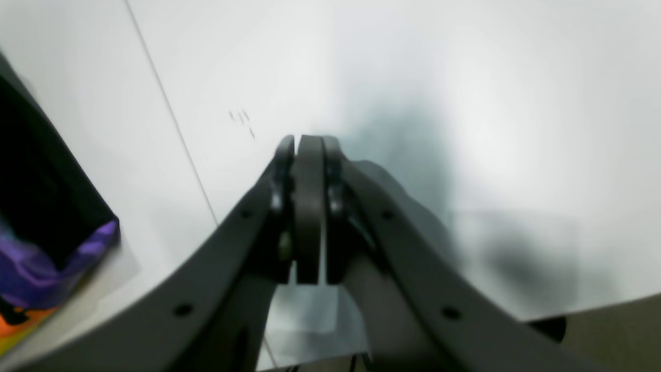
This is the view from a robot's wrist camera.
What's the depth of the point at (265, 112) in this frame?
15.2 cm
distance from the point at (289, 112) to the point at (242, 13)?
4.8 cm
Looking at this photo, what's the depth of the point at (402, 44)?
13.4 cm
please estimate depth for the point at (350, 52)
13.9 cm
Estimate the camera's range to the point at (261, 16).
14.5 cm
Depth of the point at (242, 13) from the viewer?
14.7 cm
does the point at (289, 112) sit further than 9 cm away from the lens
(yes/no)
yes
